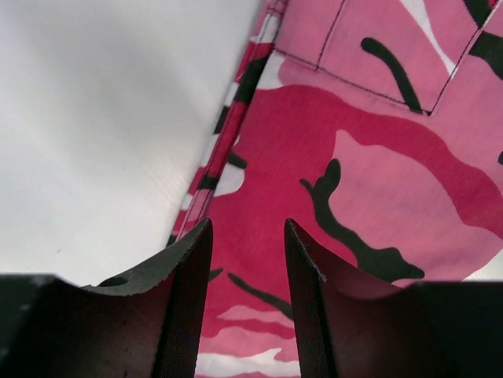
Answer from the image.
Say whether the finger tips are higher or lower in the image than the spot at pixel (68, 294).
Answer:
higher
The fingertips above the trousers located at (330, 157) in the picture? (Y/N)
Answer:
N
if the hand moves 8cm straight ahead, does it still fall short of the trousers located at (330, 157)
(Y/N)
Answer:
N
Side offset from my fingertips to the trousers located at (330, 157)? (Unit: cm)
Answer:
right by 5.0cm
